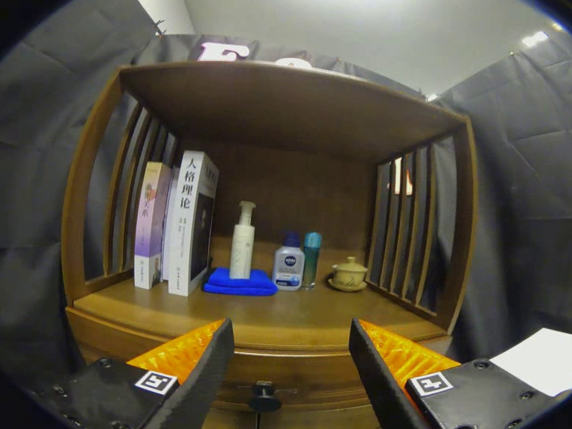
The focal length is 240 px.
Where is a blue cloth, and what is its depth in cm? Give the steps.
Pixel: (255, 286)
Edges: (207, 280), (274, 284)
Size in pixels = √((274 - 207)² + (284 - 280)²) = 67 px
Actual size ≈ 12.1 cm
Depth = focal length · actual size / size in pixels = 240 · 12.1 / 67 = 43.3 cm
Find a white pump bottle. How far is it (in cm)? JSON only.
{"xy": [242, 243], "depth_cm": 46.7}
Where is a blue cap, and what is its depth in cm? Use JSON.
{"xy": [311, 240], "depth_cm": 50.3}
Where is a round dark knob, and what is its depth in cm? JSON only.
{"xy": [265, 404], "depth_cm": 20.1}
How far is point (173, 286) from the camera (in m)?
0.345
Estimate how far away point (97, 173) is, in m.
0.610
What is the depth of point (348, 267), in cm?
51.5
